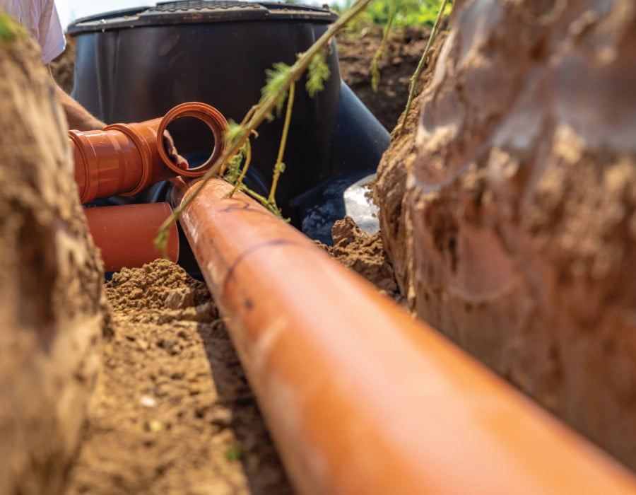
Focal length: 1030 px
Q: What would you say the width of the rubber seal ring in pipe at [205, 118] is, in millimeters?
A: 123 mm
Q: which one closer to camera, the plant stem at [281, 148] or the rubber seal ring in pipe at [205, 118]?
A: The plant stem
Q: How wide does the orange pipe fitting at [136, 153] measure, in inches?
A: 4.1 in
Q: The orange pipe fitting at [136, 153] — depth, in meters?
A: 1.653 m
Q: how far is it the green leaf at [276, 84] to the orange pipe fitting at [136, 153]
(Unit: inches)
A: 23.5 in
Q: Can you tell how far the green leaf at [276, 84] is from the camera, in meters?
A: 1.111 m
